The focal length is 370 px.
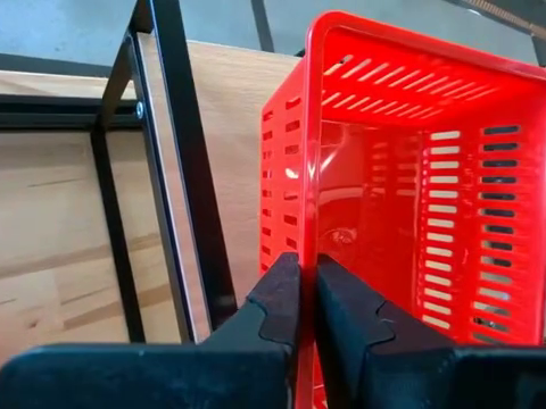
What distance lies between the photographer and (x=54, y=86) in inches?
10.40

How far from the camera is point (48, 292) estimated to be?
247 mm

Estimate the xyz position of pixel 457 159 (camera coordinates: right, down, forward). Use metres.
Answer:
(0.088, -0.021, 0.174)

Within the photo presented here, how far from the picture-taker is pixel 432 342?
5.9cm

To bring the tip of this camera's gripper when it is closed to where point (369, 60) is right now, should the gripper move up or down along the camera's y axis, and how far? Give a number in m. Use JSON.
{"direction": "up", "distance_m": 0.069}

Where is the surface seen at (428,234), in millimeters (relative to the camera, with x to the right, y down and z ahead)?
(78, 15, 184)

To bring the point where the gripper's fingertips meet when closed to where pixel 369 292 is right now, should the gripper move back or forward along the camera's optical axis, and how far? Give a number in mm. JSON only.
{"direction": "back", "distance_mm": 31}

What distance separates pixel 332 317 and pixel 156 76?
0.128 meters

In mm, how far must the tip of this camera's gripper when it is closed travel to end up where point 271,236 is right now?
32

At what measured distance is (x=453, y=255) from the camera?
0.569 feet

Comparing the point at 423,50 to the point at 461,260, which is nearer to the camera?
the point at 423,50

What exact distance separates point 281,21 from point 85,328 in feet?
5.563

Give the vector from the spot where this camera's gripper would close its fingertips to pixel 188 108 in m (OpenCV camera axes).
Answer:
(-0.042, -0.054, 0.022)

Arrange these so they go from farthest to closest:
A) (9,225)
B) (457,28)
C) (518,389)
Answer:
(457,28) → (9,225) → (518,389)

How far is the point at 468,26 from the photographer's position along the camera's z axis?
2.561m

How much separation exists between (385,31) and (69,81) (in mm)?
247

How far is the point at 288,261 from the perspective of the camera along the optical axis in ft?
0.321

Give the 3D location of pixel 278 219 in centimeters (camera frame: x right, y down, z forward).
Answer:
(0.2, 0.5, 12.9)

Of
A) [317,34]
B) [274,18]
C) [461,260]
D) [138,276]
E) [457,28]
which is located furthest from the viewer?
[457,28]

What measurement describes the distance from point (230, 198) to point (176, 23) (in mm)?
77

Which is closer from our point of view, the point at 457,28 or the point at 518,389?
the point at 518,389

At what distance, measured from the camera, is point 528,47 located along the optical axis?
10.373ft

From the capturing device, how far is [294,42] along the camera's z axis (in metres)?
1.690

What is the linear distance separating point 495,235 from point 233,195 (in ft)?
0.389

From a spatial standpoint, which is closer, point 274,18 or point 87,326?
point 87,326

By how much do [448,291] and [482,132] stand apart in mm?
76

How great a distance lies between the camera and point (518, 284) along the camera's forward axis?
150 mm
